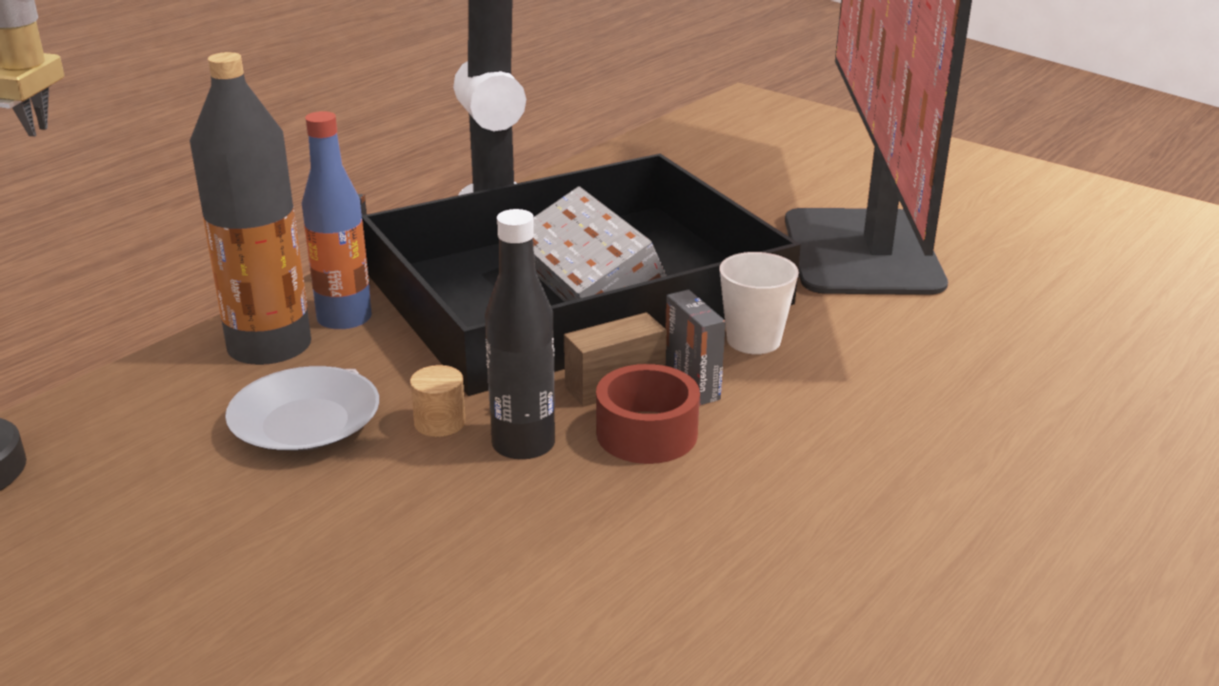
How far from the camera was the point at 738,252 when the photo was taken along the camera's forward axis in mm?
1467

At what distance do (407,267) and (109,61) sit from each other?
139.50 inches

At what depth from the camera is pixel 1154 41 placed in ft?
13.489

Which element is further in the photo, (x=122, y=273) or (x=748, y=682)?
(x=122, y=273)

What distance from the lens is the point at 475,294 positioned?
4.616ft

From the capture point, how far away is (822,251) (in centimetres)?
149.2

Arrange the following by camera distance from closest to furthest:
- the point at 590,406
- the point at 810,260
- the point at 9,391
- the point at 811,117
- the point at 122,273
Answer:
the point at 590,406 < the point at 810,260 < the point at 811,117 < the point at 9,391 < the point at 122,273

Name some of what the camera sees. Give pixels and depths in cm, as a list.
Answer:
- cylinder (438,400): 115.0 cm
- box (589,249): 133.9 cm

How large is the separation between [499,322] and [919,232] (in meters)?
0.428

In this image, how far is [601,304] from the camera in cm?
126.1

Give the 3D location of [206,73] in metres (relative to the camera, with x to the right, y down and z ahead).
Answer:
(-1.385, -0.924, 4.252)

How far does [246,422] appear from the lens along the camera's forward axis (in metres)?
1.168

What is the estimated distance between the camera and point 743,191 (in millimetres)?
1669

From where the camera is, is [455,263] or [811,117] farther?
[811,117]

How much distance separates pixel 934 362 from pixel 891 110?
0.276 meters

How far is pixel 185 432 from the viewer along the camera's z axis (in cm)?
117.6

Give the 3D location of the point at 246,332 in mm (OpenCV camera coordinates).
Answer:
(-370, -10, 1262)

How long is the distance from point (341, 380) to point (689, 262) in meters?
0.461
